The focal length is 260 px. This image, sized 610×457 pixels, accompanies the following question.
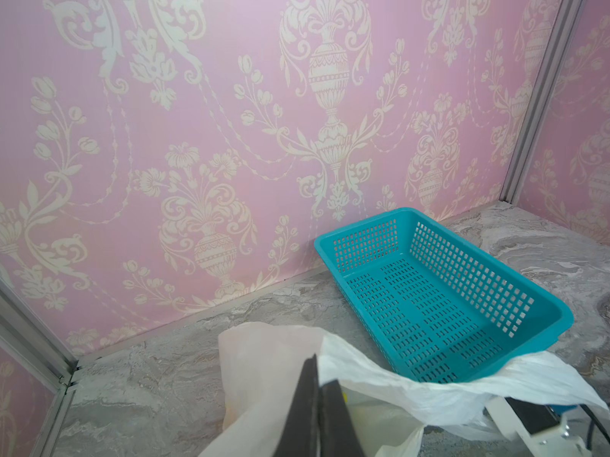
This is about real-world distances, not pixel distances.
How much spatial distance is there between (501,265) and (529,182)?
1.689 ft

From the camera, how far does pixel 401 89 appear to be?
20.34 inches

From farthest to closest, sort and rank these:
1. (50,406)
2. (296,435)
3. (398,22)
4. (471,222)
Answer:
1. (471,222)
2. (50,406)
3. (398,22)
4. (296,435)

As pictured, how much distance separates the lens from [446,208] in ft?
2.40

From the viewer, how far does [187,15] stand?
36.4cm

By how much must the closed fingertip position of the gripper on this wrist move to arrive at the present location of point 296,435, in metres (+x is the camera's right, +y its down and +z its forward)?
(-0.007, -0.003, -0.032)

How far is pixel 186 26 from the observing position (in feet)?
1.21

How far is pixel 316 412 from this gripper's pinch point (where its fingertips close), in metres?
0.02

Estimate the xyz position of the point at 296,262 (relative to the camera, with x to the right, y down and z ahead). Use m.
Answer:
(-0.020, 0.076, 0.625)

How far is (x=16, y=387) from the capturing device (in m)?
0.45

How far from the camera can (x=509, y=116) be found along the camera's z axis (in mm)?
656

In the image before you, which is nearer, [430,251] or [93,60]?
[93,60]

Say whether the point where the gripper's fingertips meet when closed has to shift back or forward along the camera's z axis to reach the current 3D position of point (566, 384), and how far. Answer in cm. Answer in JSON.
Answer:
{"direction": "forward", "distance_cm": 10.5}

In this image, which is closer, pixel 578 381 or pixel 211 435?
pixel 578 381

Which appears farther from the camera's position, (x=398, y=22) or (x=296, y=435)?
(x=398, y=22)

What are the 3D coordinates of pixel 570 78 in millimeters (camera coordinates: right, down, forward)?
(656, -346, 588)

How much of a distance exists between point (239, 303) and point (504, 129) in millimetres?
808

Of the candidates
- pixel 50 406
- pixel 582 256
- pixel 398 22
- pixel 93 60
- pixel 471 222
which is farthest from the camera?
pixel 471 222

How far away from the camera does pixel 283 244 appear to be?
0.59m

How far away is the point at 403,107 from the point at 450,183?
27.7cm

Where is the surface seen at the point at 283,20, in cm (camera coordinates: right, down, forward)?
(-3.2, -30.6, 40.1)

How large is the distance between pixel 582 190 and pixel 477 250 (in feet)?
1.52

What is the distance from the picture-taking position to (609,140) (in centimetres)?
55.5

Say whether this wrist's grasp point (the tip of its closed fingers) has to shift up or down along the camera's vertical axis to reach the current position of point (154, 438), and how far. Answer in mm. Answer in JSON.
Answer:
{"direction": "down", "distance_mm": 233}

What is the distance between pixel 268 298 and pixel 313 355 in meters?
0.50

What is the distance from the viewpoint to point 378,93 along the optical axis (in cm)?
50.5

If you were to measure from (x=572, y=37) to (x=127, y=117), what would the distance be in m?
0.95
